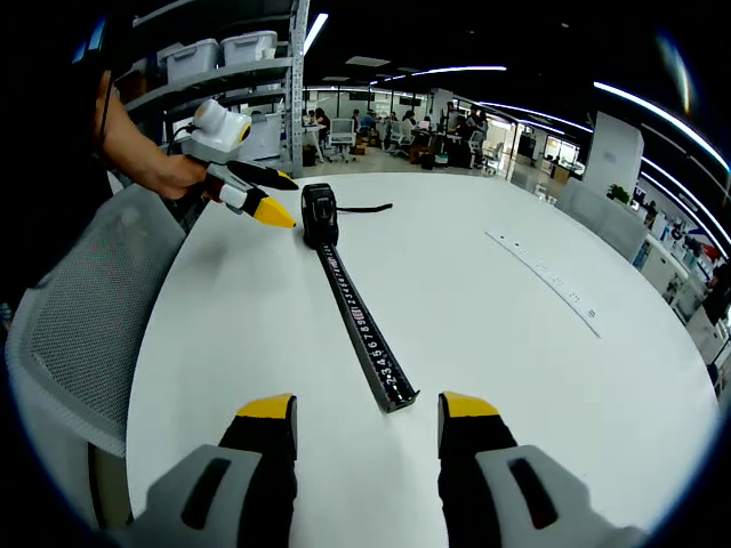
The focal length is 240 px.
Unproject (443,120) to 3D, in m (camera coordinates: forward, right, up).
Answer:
(4.298, 1.649, 3.590)

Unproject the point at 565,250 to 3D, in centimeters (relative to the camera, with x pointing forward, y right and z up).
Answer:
(42.7, 46.2, 7.5)

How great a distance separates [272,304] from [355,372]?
0.413ft

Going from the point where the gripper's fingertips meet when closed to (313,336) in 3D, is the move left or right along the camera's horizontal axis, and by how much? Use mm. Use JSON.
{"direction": "left", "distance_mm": 58}

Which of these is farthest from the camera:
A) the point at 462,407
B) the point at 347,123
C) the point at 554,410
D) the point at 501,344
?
the point at 347,123

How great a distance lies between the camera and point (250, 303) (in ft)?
0.844

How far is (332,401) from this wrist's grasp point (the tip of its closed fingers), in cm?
7.0

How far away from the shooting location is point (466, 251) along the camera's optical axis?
370mm

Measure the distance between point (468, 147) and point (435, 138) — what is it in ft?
2.724

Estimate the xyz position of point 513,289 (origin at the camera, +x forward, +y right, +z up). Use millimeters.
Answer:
(302, 206, -10)

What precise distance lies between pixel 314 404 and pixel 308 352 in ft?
0.176

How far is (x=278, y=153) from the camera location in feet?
3.723

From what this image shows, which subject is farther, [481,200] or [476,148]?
[476,148]

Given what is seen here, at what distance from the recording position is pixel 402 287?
0.962 ft

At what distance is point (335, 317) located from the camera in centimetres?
25.0

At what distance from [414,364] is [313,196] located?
0.833ft

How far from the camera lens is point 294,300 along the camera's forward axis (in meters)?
0.265

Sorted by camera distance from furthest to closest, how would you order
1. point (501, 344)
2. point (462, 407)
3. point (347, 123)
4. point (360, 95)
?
1. point (360, 95)
2. point (347, 123)
3. point (501, 344)
4. point (462, 407)

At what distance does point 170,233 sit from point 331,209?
336 mm

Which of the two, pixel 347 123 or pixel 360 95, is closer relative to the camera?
pixel 347 123

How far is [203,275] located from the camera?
11.43 inches

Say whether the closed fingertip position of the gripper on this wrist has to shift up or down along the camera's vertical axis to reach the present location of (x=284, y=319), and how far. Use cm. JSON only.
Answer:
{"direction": "up", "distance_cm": 2.3}

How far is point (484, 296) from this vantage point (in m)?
0.287

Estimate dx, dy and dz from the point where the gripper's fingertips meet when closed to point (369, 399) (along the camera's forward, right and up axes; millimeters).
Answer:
(56, -4, -33)

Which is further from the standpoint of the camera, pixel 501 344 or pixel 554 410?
pixel 501 344

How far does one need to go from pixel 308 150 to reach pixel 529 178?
4.612 metres

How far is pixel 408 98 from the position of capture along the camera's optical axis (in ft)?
16.648
